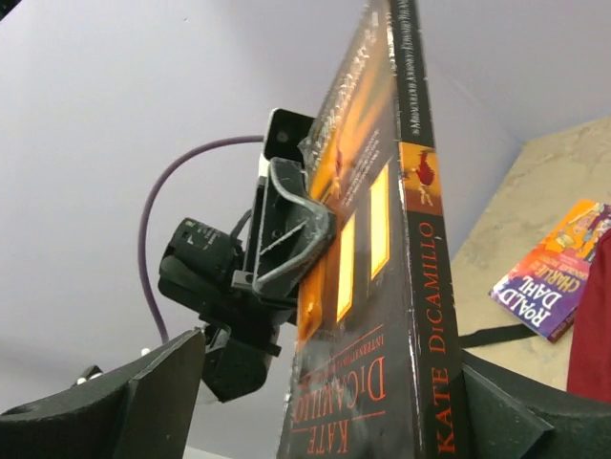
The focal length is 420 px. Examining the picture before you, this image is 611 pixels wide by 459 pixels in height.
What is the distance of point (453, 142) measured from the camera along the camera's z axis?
2.885ft

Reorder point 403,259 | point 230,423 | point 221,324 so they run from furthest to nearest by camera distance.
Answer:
point 230,423 > point 221,324 > point 403,259

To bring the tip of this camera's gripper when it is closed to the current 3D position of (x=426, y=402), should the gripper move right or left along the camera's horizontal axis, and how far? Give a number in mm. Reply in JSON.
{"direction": "right", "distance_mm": 27}

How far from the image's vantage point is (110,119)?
0.72m

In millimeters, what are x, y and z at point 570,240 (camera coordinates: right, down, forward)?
(369, 15, 565)

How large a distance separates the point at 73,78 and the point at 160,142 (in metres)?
0.17

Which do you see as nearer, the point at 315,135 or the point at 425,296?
the point at 425,296

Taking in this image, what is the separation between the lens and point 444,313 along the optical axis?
0.10m

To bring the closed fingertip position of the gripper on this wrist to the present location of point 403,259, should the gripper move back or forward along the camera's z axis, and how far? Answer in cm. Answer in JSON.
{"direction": "back", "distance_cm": 3.2}

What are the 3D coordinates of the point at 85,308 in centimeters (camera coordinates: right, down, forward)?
(-37.3, 13.4, 70.3)

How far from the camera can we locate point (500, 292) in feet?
1.99

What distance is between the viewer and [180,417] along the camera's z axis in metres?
0.12

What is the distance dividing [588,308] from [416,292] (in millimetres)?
433

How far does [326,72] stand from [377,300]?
770mm

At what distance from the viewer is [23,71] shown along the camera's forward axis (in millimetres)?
698

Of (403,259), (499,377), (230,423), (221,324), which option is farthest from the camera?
(230,423)

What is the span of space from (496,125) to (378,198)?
2.932ft

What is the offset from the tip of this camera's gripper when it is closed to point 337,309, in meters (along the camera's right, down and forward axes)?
(0.012, -0.007, 0.015)

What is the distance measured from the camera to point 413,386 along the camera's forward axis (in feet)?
0.31

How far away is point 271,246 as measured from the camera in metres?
0.26

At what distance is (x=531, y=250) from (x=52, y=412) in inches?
27.91

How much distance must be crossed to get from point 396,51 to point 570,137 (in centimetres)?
77.9

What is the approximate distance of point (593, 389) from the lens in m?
0.38

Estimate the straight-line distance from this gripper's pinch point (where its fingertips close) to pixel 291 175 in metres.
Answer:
0.15

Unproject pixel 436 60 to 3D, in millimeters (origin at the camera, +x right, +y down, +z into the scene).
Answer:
(280, -359, 877)

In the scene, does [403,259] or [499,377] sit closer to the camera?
[499,377]

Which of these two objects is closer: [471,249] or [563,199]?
[563,199]
